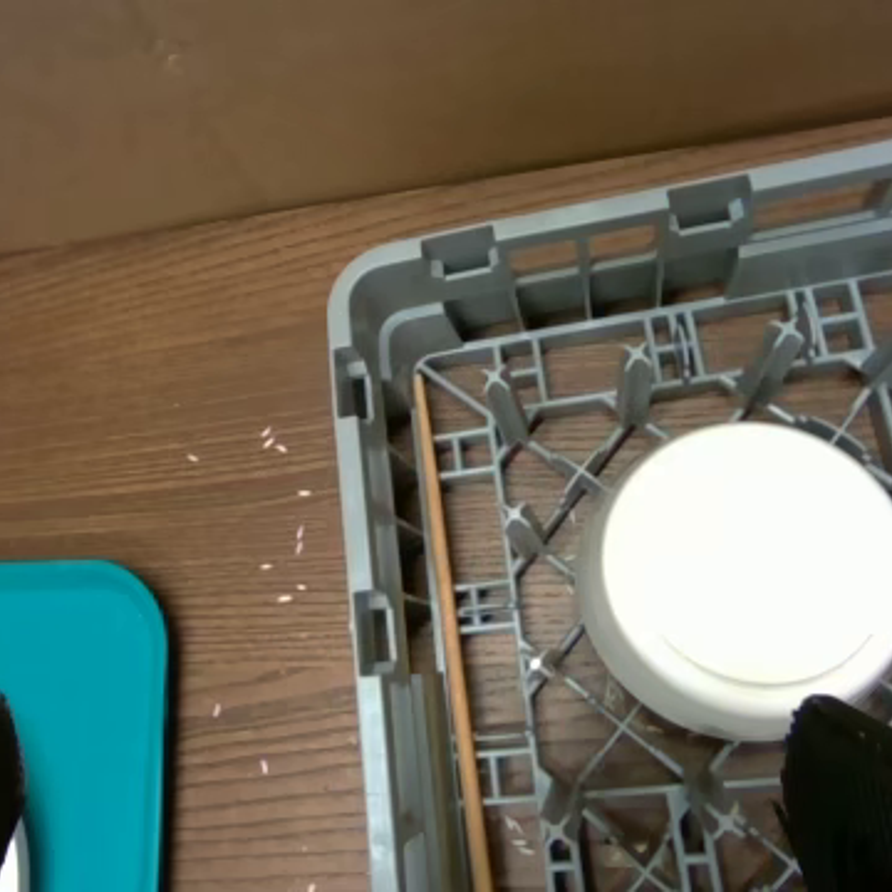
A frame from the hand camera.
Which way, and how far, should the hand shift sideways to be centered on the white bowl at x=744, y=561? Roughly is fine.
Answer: 11 cm right
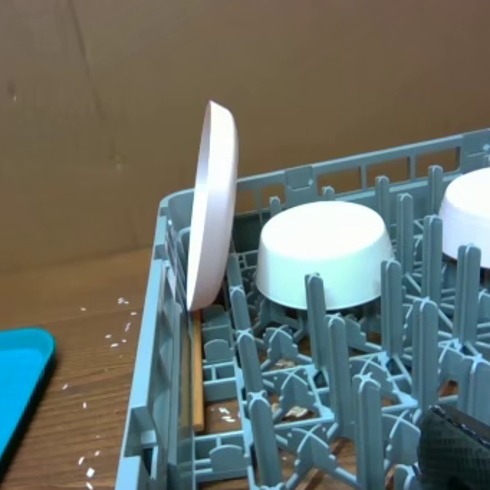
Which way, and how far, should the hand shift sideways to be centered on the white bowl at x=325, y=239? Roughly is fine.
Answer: 10 cm right
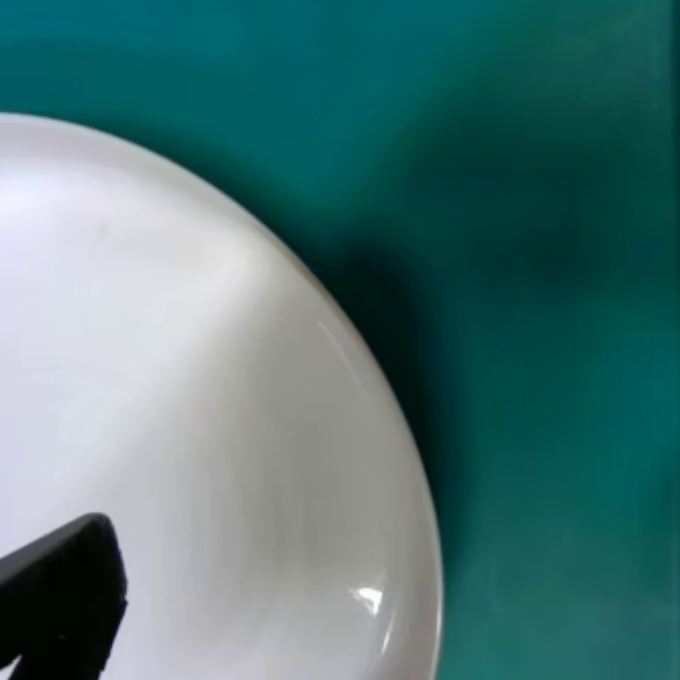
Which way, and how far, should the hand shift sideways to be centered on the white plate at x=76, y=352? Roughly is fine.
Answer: 9 cm left
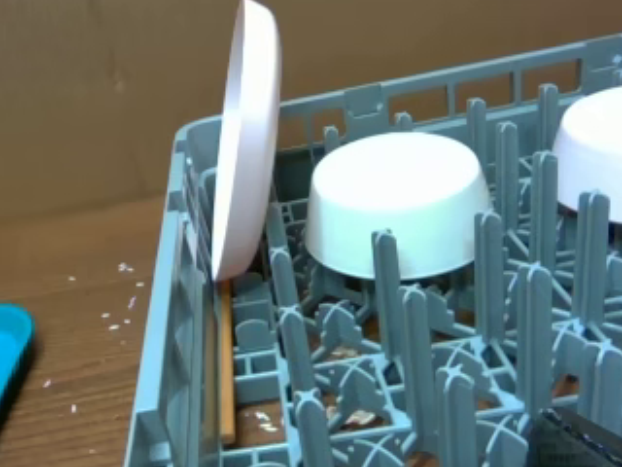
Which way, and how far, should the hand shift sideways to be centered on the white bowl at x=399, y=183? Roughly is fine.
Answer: 10 cm right
